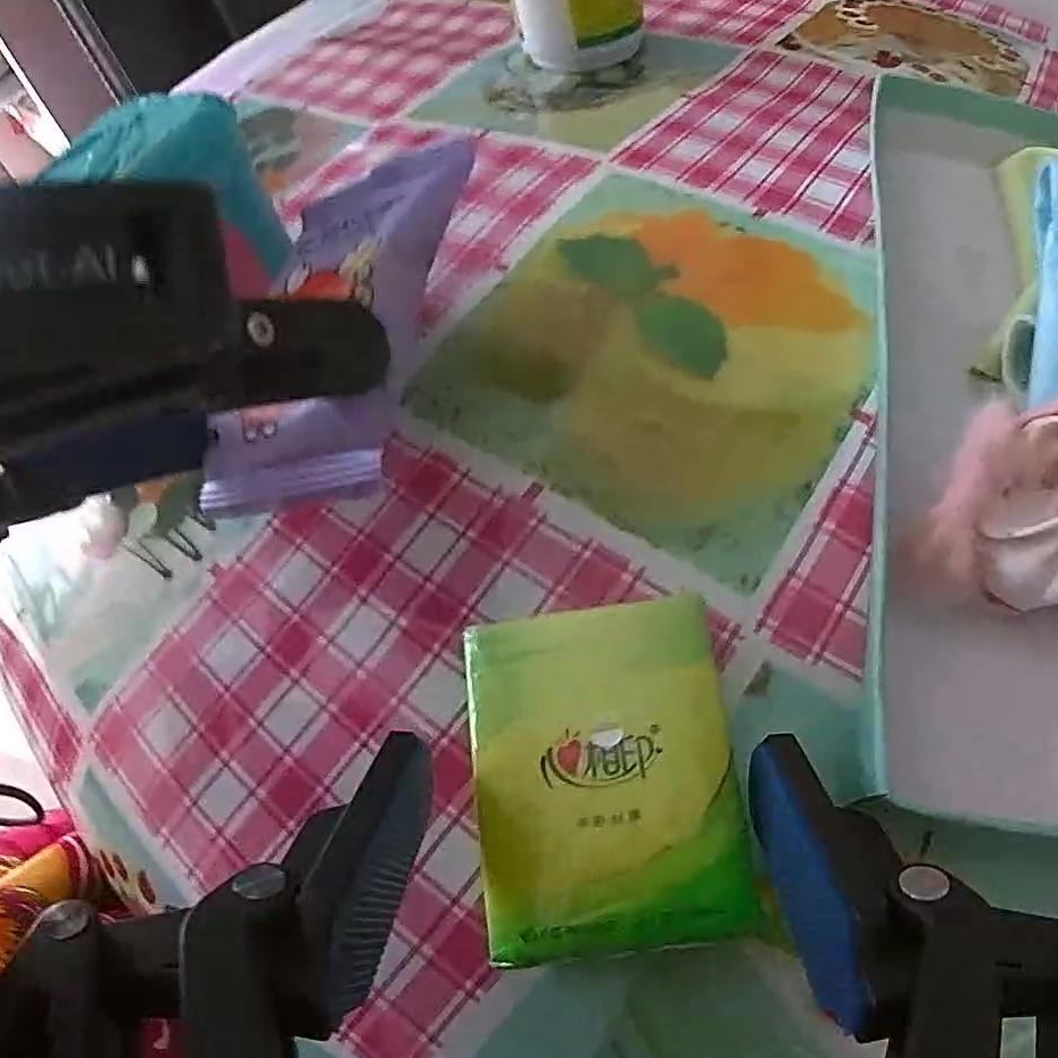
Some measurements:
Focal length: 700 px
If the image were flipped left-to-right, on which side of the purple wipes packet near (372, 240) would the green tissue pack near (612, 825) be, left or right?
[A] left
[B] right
A
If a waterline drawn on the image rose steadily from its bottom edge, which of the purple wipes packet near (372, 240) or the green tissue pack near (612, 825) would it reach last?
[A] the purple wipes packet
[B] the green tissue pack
A
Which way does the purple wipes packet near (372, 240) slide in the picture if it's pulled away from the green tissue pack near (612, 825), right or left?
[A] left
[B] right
A
